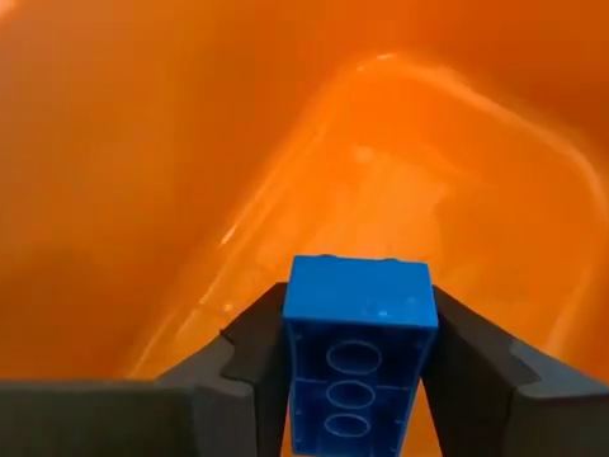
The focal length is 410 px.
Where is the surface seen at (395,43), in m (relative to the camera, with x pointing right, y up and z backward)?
(0.047, 0.096, -0.211)

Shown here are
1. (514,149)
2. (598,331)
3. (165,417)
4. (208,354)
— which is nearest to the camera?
(165,417)

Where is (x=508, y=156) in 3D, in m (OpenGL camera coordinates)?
(0.102, 0.036, -0.201)

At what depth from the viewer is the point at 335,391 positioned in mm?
92

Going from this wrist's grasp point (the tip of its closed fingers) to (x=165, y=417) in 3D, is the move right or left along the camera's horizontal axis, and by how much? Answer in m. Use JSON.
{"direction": "left", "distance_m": 0.026}

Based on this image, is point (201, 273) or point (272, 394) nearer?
point (272, 394)

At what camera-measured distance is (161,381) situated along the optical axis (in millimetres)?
58

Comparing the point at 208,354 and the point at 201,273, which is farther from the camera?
the point at 201,273

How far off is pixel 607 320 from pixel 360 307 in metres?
0.149

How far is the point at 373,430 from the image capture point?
102mm

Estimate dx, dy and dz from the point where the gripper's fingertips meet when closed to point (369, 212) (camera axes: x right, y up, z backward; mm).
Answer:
(16, 28, -82)

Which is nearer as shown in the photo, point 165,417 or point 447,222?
point 165,417

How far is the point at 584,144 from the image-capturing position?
0.197 m

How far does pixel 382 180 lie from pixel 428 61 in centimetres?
7.3

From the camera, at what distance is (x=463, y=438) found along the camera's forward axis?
7.3 centimetres

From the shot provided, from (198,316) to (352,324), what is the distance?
11.3cm

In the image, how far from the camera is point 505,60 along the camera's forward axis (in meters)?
0.198

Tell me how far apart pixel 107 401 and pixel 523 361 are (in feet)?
0.197

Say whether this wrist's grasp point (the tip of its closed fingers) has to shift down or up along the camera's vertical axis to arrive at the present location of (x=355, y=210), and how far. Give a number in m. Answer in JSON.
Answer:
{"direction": "up", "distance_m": 0.029}

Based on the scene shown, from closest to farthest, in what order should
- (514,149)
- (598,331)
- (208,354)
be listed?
(208,354)
(598,331)
(514,149)

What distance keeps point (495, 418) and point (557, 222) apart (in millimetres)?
161

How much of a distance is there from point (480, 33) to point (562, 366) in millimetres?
182

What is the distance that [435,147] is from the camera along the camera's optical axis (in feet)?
0.663

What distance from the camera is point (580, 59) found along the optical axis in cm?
17.8

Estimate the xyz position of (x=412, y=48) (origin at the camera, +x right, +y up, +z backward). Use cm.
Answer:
(5.7, 9.4, -21.2)

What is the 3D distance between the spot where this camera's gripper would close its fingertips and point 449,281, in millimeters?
89

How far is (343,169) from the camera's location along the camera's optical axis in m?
0.197
